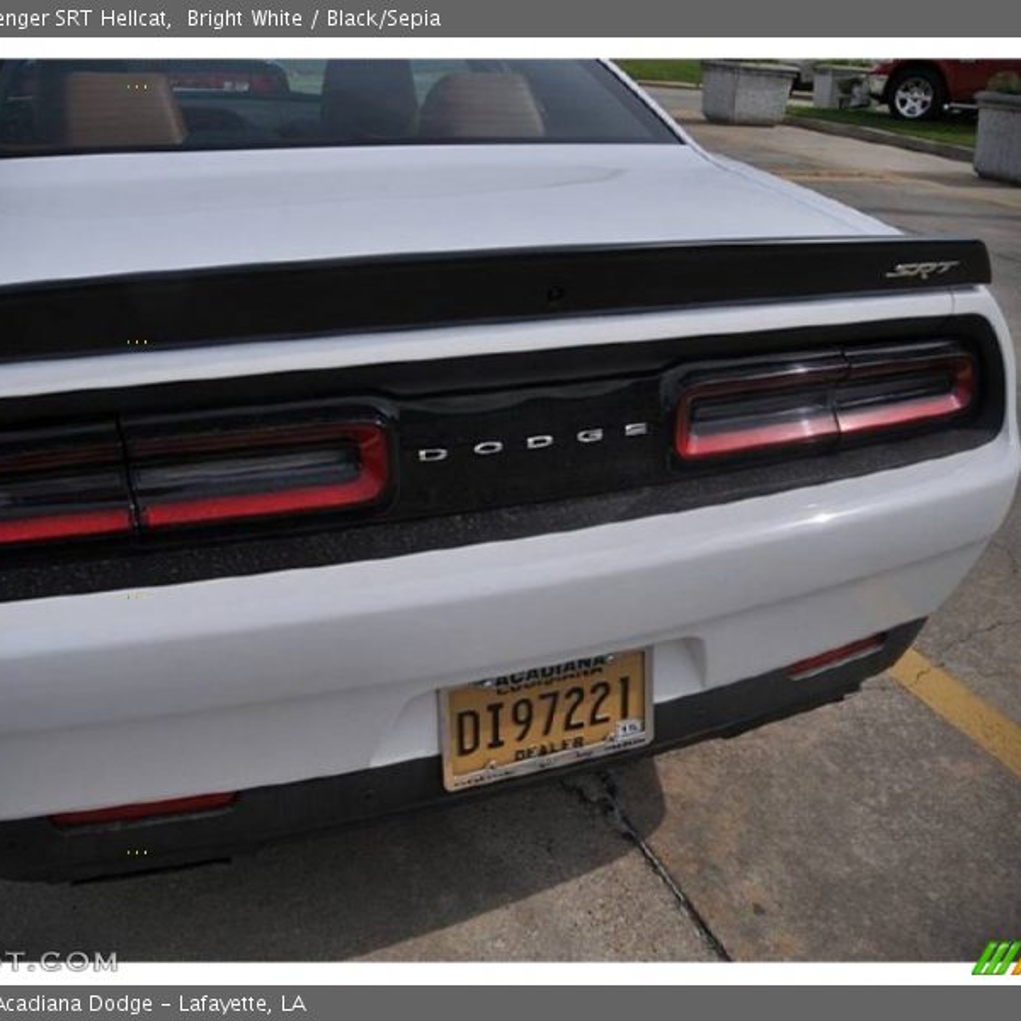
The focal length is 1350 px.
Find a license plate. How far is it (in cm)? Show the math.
Pixel: (543, 718)
Edges: (439, 746), (650, 690)
Size in the image = √((650 − 439)² + (746 − 690)²) = 218 px
True size ≈ 29.9 cm
Distance from the camera = focal length × true size ÷ size in the image = 1350 × 29.9 ÷ 218 = 185.2 cm
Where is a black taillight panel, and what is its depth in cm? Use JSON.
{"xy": [368, 462], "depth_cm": 168.7}
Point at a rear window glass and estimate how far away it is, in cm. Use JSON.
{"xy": [286, 106], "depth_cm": 266.9}
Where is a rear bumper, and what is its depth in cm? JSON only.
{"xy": [366, 792], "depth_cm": 177.8}
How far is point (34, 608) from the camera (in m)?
1.566
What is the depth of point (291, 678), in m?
1.639
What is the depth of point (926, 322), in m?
1.954
